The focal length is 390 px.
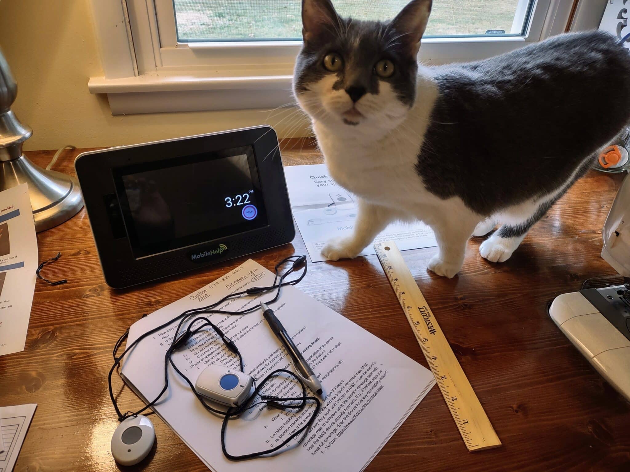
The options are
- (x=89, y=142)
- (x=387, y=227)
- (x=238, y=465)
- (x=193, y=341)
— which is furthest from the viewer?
(x=89, y=142)

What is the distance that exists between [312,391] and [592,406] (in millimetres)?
399

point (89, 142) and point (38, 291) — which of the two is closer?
point (38, 291)

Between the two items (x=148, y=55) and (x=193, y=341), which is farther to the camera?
(x=148, y=55)

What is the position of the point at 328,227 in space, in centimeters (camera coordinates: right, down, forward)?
(3, -2, 92)

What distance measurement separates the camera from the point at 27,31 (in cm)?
95

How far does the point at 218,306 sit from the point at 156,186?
9.6 inches

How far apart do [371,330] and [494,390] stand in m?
0.20

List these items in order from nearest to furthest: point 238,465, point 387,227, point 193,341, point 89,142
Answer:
1. point 238,465
2. point 193,341
3. point 387,227
4. point 89,142

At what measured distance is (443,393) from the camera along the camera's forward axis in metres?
0.57

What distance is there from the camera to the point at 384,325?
2.20 ft

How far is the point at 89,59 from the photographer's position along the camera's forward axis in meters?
1.01

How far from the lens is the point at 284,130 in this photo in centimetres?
129

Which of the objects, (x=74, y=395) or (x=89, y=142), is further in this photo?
(x=89, y=142)

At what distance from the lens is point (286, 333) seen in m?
0.63

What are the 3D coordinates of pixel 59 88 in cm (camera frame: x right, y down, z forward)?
(-67, -39, 104)

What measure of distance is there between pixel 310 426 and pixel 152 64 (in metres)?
1.01

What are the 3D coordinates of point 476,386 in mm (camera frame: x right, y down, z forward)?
(238, 222, 581)

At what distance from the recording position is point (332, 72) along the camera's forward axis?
62 cm

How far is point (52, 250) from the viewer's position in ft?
2.62

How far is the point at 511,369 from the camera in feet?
1.99

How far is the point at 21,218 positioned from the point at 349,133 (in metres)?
0.68

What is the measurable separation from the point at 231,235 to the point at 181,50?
2.08ft
